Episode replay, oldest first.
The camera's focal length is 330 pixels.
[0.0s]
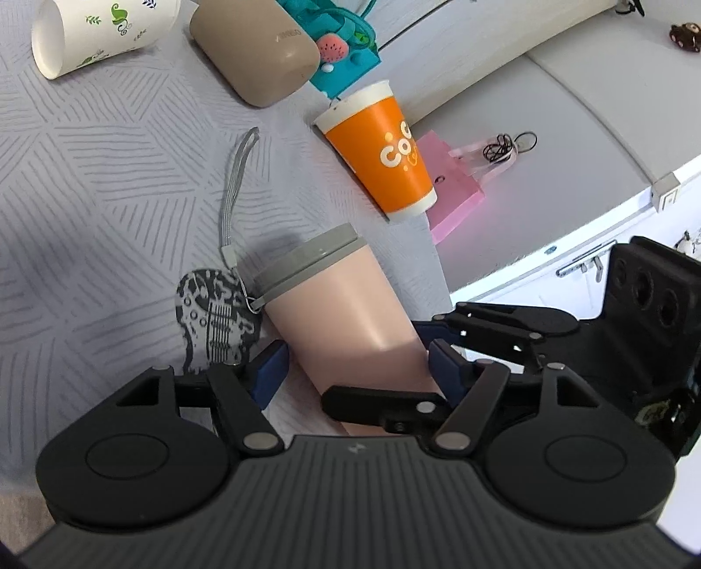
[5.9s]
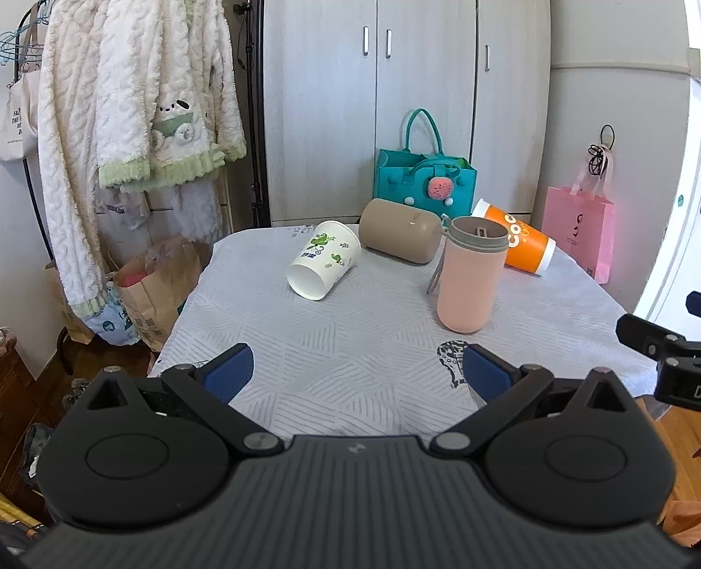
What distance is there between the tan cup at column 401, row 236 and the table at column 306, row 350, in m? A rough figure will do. 0.21
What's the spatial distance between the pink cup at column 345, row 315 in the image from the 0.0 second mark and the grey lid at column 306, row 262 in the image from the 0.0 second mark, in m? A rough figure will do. 0.03
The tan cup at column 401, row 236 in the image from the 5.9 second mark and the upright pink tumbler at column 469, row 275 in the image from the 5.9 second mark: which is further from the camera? tan cup
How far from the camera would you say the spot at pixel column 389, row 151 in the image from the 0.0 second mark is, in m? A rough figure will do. 0.30
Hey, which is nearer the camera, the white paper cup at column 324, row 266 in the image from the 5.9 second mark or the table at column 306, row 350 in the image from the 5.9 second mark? table
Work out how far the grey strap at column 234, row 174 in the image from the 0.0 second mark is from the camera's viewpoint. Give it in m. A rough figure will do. 0.19
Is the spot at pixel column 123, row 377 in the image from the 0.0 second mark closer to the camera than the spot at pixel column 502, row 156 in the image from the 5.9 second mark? Yes
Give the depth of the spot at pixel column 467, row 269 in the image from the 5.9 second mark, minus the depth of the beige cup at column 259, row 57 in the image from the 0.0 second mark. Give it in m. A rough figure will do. 0.10
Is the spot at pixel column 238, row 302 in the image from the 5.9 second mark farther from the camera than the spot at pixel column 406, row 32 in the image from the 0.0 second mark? No
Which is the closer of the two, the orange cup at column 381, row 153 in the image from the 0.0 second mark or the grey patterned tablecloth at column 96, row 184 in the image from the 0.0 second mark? grey patterned tablecloth
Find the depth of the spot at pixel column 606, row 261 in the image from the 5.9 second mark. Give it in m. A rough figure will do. 0.79
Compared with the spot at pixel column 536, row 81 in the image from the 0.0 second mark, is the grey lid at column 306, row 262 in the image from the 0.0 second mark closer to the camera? Yes
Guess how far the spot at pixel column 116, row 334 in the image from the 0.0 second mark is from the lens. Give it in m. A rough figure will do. 0.10
